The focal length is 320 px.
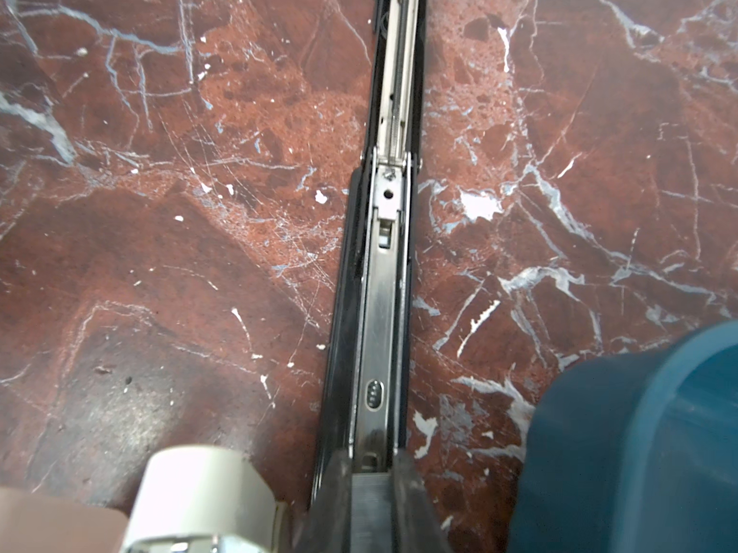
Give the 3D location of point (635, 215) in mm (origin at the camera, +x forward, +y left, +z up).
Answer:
(168, -137, 29)

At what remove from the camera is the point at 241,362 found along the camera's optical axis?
0.450 feet

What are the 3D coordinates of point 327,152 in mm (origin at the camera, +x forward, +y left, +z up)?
(161, 21, 57)

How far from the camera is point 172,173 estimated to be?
15.2 centimetres

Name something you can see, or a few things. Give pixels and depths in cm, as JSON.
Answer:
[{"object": "dark blue tub", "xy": [690, 438], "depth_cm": 14.1}]

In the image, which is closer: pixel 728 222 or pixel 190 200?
pixel 190 200

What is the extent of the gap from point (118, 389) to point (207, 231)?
7.0cm

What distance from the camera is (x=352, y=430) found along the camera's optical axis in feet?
0.347

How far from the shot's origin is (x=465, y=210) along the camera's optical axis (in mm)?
160

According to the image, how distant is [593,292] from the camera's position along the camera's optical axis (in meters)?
0.157

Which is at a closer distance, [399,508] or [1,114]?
[399,508]

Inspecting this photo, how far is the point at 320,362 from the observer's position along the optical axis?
0.459 feet

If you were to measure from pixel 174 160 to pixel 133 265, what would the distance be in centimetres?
4.9

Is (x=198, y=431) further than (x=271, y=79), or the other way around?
(x=271, y=79)

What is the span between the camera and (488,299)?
0.152 meters

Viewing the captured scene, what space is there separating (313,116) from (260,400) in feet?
0.424

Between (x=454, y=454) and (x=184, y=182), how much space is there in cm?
16.7

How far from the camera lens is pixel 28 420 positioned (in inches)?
4.97
